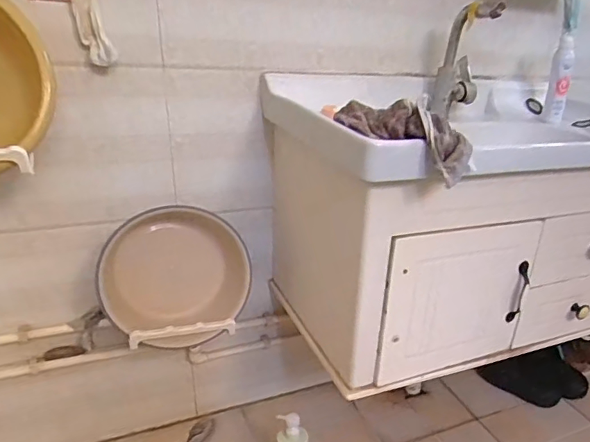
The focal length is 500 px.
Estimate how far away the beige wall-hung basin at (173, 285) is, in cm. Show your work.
Endpoints: (94, 277), (251, 277)
Real size ≈ 31.9 cm
Size in the image = 251 − 94 = 157 px
Depth = focal length × real size ÷ size in the image = 500 × 31.9 ÷ 157 = 101.6 cm
